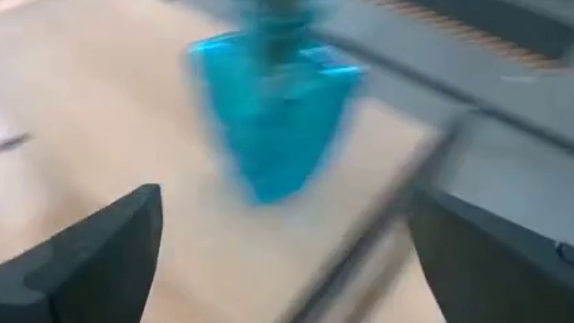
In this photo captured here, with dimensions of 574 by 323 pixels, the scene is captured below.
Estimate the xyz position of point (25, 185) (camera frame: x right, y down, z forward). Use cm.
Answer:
(-27.4, 2.6, 43.3)

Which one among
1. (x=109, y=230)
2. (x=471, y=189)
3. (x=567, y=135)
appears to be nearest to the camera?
(x=109, y=230)

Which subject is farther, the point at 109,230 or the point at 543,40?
the point at 543,40

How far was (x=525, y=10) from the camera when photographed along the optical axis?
2.45 m

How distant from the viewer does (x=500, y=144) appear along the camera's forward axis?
5.925 ft

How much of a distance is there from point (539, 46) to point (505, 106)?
1.754ft

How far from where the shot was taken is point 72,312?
2.42 inches

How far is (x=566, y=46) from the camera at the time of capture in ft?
7.41

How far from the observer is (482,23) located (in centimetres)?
232.9

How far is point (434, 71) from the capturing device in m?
2.04

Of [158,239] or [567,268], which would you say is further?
[158,239]

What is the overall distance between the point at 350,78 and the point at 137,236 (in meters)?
0.21

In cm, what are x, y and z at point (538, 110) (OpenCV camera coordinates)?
(104.3, -21.8, 194.8)

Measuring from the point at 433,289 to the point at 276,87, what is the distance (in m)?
0.17

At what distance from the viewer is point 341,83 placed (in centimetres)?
26.6

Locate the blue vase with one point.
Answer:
[276, 128]

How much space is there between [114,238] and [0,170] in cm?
46.0

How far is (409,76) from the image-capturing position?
2005 millimetres
